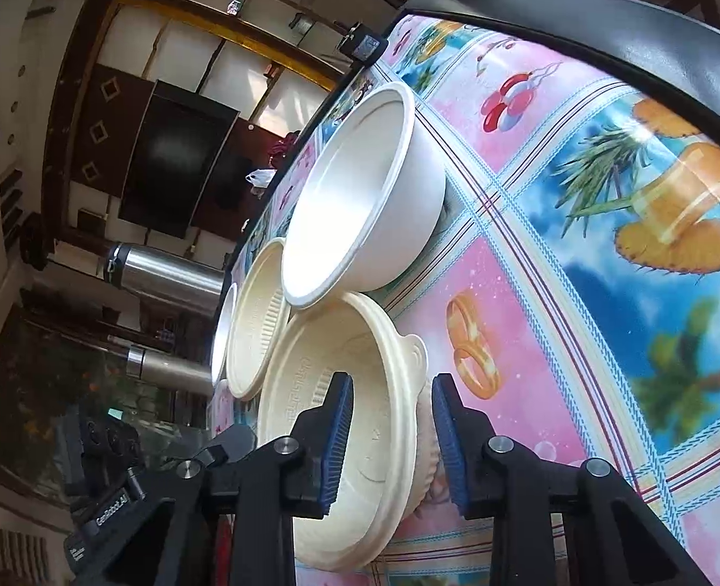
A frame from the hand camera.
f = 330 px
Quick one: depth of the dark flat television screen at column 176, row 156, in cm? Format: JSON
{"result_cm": 204.1}
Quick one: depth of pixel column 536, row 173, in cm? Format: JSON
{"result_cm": 13.0}
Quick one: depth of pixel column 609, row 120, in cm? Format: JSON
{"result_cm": 9.7}
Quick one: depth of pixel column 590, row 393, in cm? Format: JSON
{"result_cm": 8.7}
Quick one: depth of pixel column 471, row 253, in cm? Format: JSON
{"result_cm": 15.6}
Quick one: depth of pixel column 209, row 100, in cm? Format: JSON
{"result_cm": 180.3}
